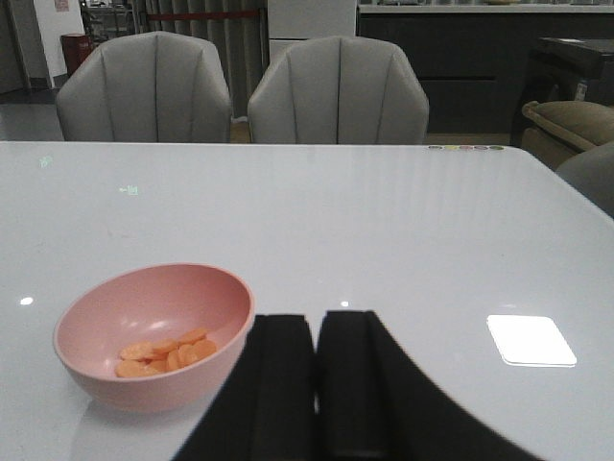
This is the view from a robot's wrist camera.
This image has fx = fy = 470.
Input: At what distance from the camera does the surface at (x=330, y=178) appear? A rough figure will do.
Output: 747 mm
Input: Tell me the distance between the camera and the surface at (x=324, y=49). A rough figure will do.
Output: 1305 mm
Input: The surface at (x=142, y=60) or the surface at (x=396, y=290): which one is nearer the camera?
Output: the surface at (x=396, y=290)
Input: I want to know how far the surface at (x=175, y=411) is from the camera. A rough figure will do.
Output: 330 mm
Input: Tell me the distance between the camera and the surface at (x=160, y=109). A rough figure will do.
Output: 1385 mm
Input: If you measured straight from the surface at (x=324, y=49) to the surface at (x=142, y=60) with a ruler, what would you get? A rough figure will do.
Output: 521 mm
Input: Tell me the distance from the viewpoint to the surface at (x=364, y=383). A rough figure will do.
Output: 90 mm
